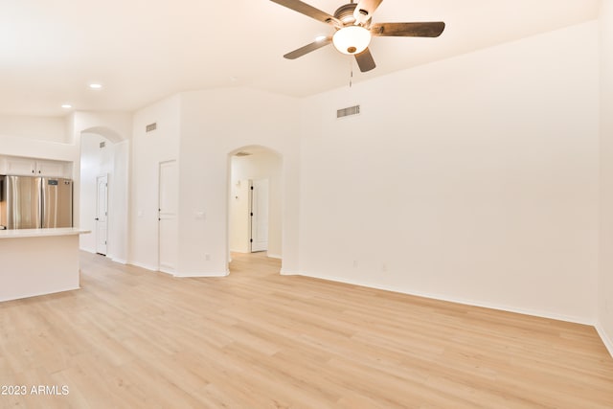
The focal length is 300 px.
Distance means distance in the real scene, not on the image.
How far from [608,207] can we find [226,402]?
3.91m

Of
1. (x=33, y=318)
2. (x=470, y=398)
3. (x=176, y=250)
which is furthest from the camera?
(x=176, y=250)

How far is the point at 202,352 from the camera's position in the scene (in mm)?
2729

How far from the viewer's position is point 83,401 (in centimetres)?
203

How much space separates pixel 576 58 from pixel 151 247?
291 inches

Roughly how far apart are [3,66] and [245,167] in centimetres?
537

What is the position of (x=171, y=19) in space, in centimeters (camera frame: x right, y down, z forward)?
(-151, -208, 342)

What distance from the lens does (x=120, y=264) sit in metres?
6.73

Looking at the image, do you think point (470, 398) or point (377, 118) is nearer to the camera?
point (470, 398)

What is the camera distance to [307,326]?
132 inches

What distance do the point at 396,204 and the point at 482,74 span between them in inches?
83.8

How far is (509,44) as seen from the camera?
3918mm

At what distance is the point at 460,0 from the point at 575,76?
5.74 ft

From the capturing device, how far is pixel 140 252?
659 centimetres

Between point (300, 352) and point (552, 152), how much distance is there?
3.72m

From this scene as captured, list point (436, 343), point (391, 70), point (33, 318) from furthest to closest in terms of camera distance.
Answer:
point (391, 70) → point (33, 318) → point (436, 343)

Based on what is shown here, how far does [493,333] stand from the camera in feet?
10.5

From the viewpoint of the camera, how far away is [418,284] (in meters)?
4.57

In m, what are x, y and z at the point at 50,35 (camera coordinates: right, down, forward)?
(-3.13, -2.06, 3.72)

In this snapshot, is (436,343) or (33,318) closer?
(436,343)

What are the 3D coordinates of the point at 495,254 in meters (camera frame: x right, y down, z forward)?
(2.48, 0.65, 3.98)

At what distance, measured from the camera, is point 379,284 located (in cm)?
495
